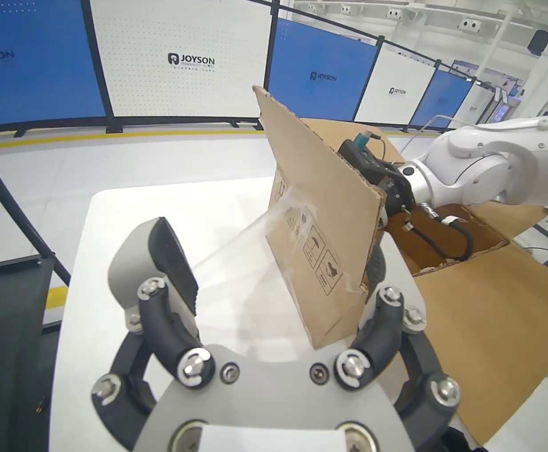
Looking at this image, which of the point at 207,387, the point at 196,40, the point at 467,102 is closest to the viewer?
the point at 207,387

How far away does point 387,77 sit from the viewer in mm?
2800

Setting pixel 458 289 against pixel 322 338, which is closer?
pixel 458 289

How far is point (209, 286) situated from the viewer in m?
0.34

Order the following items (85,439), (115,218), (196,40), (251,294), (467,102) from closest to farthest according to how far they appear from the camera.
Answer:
1. (85,439)
2. (251,294)
3. (115,218)
4. (196,40)
5. (467,102)

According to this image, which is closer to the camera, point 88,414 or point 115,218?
point 88,414

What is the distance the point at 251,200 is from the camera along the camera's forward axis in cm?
52.3

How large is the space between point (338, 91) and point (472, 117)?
4112mm

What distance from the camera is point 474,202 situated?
282 millimetres

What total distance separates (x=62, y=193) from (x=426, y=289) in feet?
6.04

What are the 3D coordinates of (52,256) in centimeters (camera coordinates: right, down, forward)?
(-59.1, 8.1, 53.7)

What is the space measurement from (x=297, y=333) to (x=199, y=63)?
2.35 meters

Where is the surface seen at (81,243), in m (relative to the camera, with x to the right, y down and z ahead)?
(-0.333, 0.031, 0.353)

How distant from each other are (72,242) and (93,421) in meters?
1.20

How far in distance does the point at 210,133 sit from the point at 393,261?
2.47 meters

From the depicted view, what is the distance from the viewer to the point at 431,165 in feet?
0.98

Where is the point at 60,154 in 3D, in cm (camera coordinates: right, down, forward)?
(-164.3, -55.2, 153.6)

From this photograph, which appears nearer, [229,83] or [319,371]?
[319,371]

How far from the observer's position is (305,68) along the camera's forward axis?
2284 millimetres

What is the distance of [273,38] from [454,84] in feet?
11.87

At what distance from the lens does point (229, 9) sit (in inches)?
65.68

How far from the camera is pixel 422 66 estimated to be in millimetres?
2902

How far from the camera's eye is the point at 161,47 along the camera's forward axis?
1657mm
